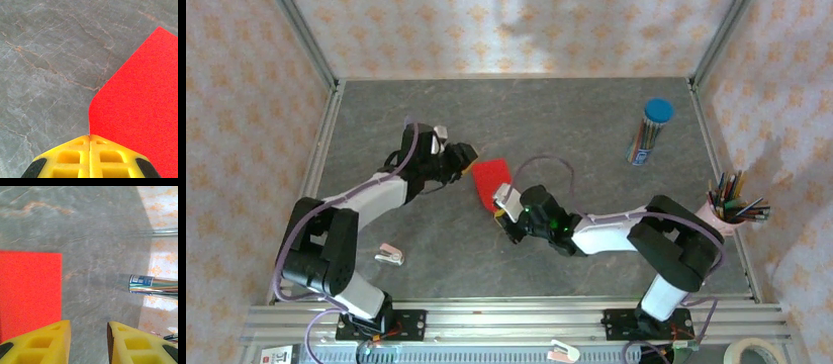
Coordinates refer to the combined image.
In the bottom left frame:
If the gripper were to line up with the paper at column 23, row 297, would it shift left or right?
a) right b) left

b) left

Is the tube at column 164, row 288 right of the gripper or left of it?
a) right b) left

a) right

Looking down the gripper's axis, how far ahead of the tips is the paper at column 23, row 297?
a) 5.0 centimetres b) 9.9 centimetres c) 7.0 centimetres

c) 7.0 centimetres

